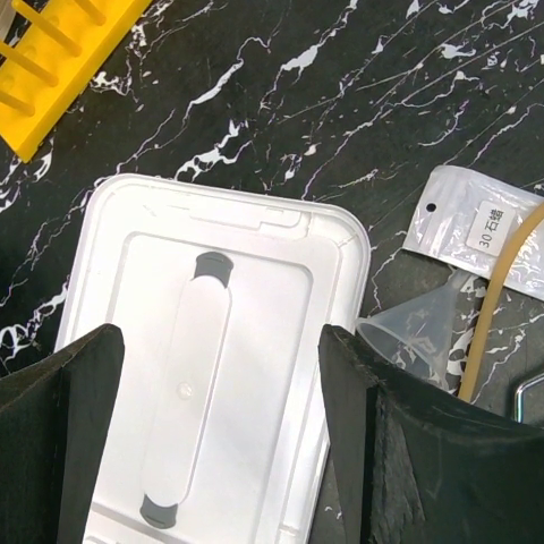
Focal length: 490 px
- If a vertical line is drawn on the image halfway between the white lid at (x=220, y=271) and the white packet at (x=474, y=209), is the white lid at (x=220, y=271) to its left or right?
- left
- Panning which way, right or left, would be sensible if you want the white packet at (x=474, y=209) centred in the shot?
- right
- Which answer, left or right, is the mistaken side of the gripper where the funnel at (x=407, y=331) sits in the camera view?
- left
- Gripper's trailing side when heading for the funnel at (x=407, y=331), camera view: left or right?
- left
